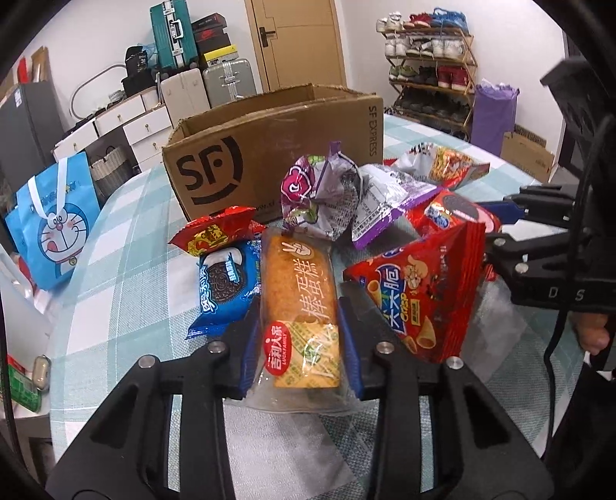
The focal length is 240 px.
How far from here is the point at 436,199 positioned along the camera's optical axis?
0.505 feet

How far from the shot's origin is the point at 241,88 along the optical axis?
4.711ft

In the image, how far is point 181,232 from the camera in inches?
6.11

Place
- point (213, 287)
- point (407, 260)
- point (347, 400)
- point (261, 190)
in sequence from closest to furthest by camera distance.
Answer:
point (347, 400) → point (407, 260) → point (213, 287) → point (261, 190)

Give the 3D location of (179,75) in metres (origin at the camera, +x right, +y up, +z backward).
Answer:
(-0.846, 1.154, -1.180)

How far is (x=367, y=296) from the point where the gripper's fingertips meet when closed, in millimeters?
42

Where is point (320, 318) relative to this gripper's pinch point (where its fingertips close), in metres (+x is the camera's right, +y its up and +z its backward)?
(0.009, 0.000, 0.027)

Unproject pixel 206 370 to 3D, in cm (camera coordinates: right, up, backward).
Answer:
(-3.0, -4.1, -6.3)

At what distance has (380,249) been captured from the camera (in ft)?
0.614

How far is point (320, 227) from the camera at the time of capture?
0.152 metres

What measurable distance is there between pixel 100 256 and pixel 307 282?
1.061ft

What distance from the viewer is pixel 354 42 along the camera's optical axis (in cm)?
181.5

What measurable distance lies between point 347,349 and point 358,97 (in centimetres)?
20.3

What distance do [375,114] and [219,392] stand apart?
0.239 meters

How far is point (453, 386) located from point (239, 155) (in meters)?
0.201

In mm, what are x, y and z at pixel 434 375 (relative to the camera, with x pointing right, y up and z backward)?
(45, -46, -61)

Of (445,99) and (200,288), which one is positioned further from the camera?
(445,99)

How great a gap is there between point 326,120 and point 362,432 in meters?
0.229

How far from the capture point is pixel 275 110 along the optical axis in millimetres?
170

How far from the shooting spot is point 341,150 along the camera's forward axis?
21.1 cm

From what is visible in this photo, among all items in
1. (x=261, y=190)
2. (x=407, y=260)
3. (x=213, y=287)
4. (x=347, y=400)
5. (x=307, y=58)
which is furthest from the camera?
(x=307, y=58)

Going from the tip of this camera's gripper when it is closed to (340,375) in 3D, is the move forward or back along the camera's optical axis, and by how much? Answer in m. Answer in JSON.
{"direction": "back", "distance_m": 0.045}

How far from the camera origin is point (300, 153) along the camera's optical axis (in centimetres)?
20.0

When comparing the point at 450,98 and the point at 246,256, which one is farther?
the point at 450,98

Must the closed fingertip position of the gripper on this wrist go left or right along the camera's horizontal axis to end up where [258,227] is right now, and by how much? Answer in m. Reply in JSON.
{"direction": "left", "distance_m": 0.033}

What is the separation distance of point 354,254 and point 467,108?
1.703m

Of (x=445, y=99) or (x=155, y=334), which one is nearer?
(x=155, y=334)
